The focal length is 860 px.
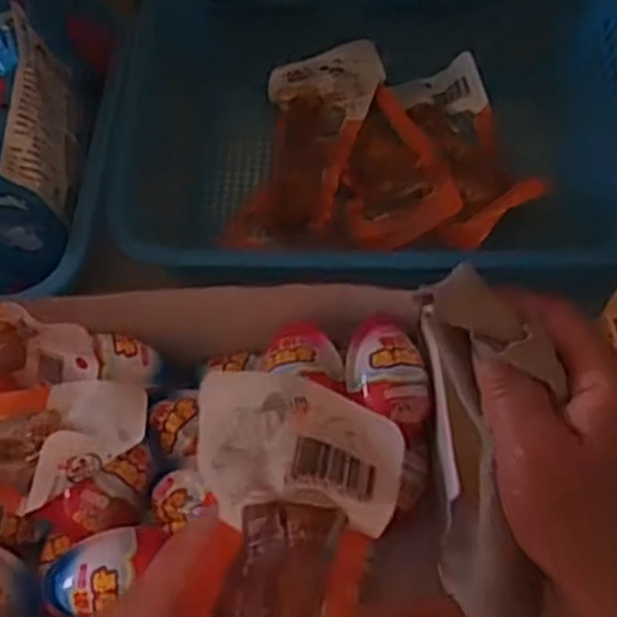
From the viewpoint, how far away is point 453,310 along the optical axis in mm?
342

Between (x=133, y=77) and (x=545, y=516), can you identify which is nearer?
(x=545, y=516)

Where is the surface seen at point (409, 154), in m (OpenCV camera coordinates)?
(0.069, -0.105, 0.592)

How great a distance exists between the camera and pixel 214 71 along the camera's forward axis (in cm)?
62.8

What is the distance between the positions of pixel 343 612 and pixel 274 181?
0.360m

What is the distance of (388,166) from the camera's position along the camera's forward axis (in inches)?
23.25

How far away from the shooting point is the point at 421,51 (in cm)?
65.1

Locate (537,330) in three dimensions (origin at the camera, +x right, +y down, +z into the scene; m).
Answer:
(0.093, 0.009, 0.351)

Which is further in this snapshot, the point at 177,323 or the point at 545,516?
the point at 177,323

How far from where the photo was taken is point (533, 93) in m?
0.620

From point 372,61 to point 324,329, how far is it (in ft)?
0.834

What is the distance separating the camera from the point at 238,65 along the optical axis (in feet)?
2.099

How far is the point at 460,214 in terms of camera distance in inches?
22.50

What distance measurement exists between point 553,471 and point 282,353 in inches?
7.36

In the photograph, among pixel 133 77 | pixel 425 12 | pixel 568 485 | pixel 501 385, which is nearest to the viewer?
pixel 568 485

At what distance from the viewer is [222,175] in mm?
622

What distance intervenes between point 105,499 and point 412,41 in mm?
410

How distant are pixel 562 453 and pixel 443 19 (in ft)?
1.360

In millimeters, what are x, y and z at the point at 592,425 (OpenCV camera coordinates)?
(110, 45, 332)

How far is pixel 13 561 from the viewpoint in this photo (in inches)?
17.97

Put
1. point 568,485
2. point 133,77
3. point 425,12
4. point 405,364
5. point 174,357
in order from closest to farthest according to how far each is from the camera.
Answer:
point 568,485, point 405,364, point 174,357, point 133,77, point 425,12

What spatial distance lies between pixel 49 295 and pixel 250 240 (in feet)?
0.504

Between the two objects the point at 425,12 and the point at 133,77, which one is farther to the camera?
the point at 425,12
